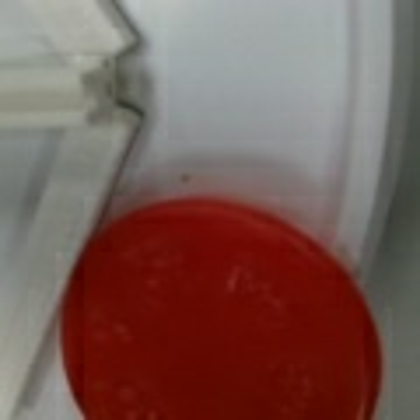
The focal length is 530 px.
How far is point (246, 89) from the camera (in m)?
0.094
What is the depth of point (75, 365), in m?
0.116
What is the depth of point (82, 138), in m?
0.094
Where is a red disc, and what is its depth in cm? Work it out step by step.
Position in the image: (183, 309)
Edges: (64, 309), (365, 309)
Size in the image = 365 - 64 = 301 px
True size ≈ 6.1 cm
Depth = focal length * true size / size in the image = 530 * 6.1 / 301 = 10.7 cm
